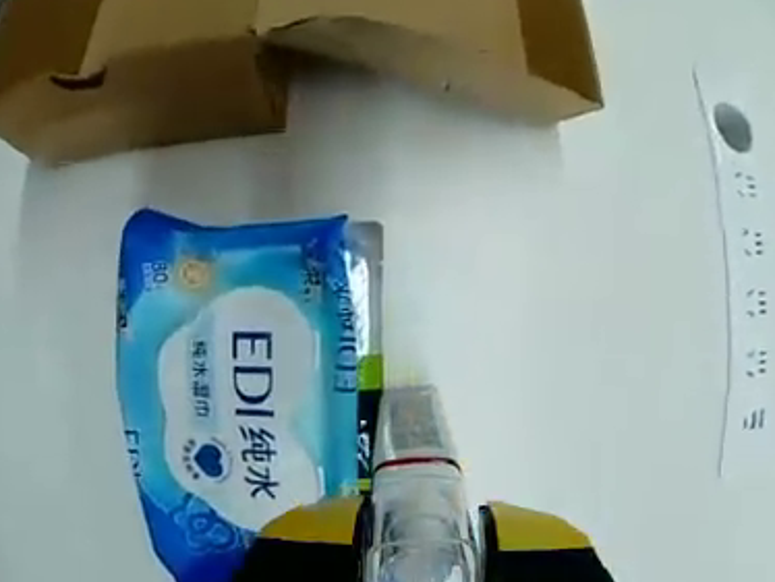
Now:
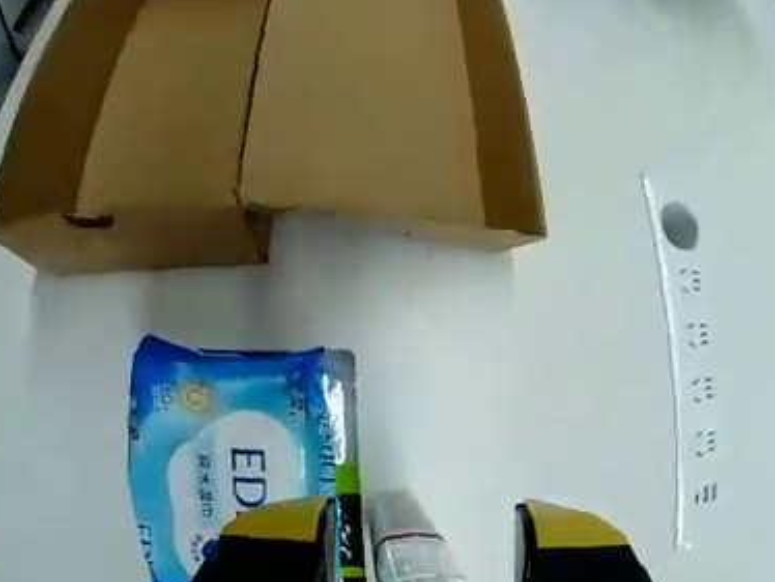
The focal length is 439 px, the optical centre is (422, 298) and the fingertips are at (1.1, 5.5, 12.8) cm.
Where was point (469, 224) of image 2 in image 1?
[519, 73]
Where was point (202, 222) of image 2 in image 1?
[210, 81]
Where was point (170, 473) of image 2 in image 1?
[161, 365]
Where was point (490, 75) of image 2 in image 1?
out of view
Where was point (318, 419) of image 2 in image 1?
[338, 293]
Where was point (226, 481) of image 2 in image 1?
[226, 372]
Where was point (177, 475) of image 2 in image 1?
[169, 367]
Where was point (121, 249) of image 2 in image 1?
[119, 120]
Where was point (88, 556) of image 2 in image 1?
[75, 473]
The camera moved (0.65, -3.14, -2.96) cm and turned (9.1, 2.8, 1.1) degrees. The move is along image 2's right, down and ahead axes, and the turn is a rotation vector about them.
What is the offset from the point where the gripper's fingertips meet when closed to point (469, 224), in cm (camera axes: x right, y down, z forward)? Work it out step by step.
In image 1: (519, 73)
Lens distortion: too large to triangulate
Estimated depth ≈ 20.1 cm
Right of the camera = (x − centre x) × depth / focal length = (469 − 422) × 20.1 / 439 = 2.2 cm
Down from the camera = (y − centre y) × depth / focal length = (224 − 298) × 20.1 / 439 = -3.4 cm
Offset = (right, down, depth) − fingertips = (2.2, -3.4, 20.1) − (1.1, 5.5, 12.8) = (1.1, -8.9, 7.3) cm
Between the fingers? no
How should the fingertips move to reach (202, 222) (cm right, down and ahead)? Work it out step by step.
In image 1: (210, 81)
Lens distortion: too large to triangulate
Estimated depth ≈ 17.5 cm
Right of the camera ≈ -9.7 cm
Down from the camera ≈ -3.4 cm
Offset = (right, down, depth) − fingertips = (-9.7, -3.4, 17.5) − (1.1, 5.5, 12.8) = (-10.8, -8.9, 4.7) cm
Between the fingers? no
